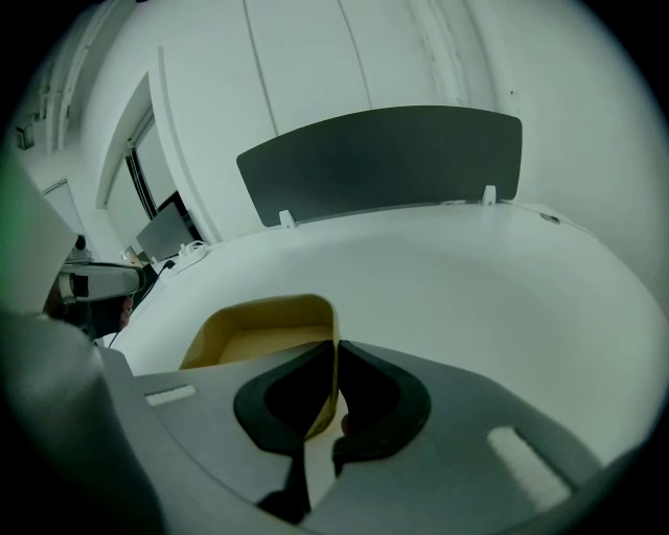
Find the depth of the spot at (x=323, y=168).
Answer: 36.2 centimetres
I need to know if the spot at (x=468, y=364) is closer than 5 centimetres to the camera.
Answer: Nope
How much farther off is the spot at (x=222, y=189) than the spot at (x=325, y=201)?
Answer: 11.2 centimetres
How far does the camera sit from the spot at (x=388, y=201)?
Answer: 39.4 centimetres
